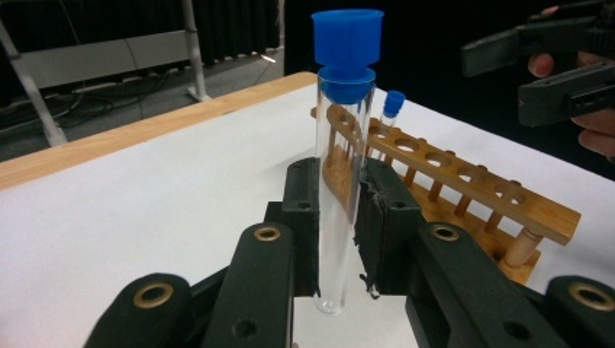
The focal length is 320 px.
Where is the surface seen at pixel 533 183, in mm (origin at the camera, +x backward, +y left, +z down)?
(-393, -283, 11)

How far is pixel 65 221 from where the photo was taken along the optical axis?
11.91 inches

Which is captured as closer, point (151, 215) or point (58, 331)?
point (58, 331)

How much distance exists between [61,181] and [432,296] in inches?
16.12

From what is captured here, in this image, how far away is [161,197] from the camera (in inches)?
13.20

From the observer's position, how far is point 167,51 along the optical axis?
1651 millimetres

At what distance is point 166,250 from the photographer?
283 millimetres

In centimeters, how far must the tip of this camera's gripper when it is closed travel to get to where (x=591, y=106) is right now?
14.6

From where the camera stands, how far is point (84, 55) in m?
1.421

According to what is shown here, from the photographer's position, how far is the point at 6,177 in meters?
0.372

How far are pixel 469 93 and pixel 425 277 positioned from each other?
1.038 metres

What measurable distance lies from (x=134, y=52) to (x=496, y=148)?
1675 mm

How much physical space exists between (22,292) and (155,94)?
188.9 cm

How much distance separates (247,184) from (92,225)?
0.509 feet

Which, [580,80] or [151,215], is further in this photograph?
[151,215]

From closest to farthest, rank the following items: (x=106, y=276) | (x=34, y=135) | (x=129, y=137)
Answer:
(x=106, y=276)
(x=129, y=137)
(x=34, y=135)

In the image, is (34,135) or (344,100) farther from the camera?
(34,135)

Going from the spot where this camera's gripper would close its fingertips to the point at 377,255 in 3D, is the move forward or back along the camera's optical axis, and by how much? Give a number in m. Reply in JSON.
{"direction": "back", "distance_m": 0.035}

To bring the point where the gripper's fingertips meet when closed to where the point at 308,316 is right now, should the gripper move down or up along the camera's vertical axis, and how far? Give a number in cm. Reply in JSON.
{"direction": "down", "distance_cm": 10.2}

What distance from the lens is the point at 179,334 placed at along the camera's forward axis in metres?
0.052

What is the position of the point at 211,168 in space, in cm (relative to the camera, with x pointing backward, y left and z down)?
(-38.0, 11.7, -0.7)

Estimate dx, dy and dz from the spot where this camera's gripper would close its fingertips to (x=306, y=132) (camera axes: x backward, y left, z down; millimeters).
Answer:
(-345, 11, -68)

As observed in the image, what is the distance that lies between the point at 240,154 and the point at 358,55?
0.358m

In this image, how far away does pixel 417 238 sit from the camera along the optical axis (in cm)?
7.1

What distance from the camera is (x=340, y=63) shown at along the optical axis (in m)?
0.064

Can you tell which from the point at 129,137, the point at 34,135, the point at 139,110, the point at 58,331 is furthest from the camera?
the point at 139,110

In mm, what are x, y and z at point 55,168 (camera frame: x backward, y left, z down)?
(-390, 315, -7)
